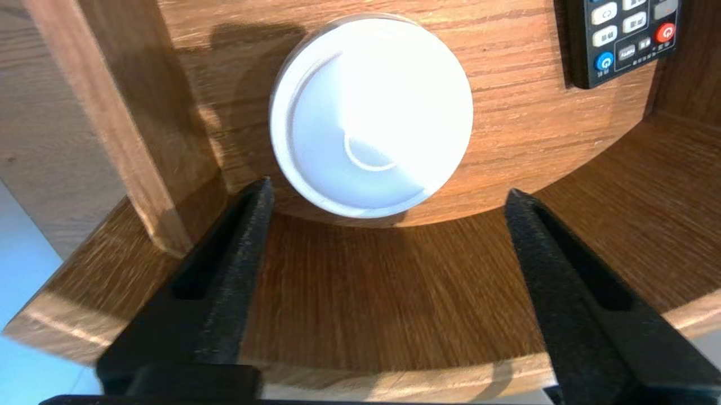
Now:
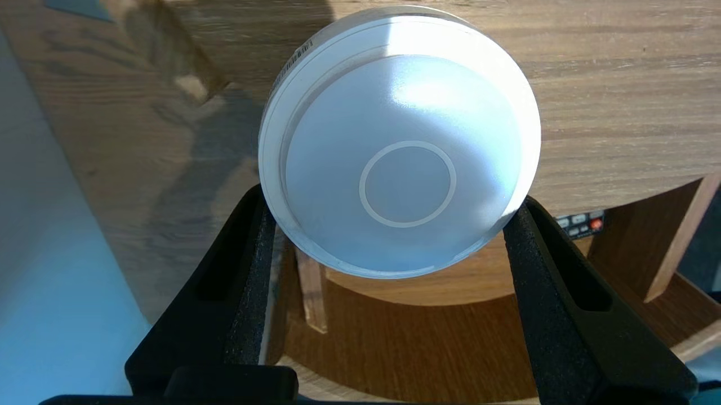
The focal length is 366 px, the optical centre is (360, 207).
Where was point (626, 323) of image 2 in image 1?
on the gripper
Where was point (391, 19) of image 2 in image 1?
moved
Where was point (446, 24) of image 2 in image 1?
moved
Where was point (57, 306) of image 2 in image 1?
out of view
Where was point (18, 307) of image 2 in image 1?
out of view
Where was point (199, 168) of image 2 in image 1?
hidden
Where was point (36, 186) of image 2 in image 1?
out of view
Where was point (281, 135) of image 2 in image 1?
moved
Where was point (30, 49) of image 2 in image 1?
out of view
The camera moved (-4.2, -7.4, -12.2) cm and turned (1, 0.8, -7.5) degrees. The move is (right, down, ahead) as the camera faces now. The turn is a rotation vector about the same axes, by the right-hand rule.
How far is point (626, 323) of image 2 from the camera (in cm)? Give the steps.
In image 1: it moves with the camera, so can't triangulate
Estimated depth ≈ 7.2 cm
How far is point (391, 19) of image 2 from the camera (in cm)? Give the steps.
In image 1: it moved, so can't triangulate
Estimated depth ≈ 8.1 cm
